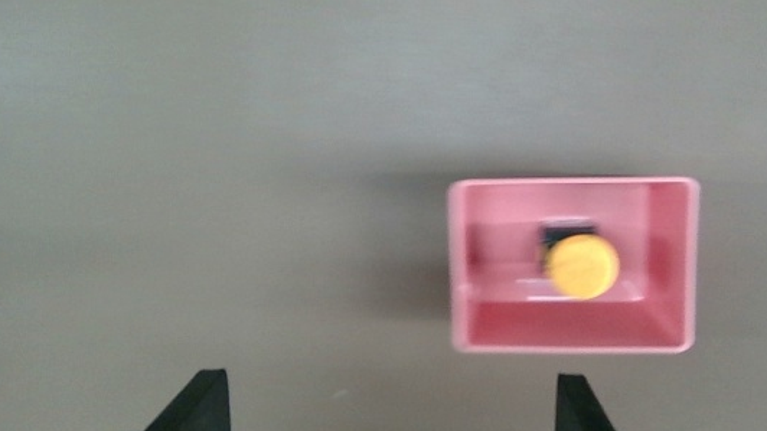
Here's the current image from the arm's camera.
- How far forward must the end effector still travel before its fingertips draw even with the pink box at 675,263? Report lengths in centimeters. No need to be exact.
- About 19cm
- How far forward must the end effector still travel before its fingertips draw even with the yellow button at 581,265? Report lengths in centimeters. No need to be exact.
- About 17cm
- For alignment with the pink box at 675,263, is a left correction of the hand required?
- No
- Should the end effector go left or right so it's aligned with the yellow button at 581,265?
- Right
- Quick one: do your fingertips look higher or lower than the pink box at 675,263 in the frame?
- Lower
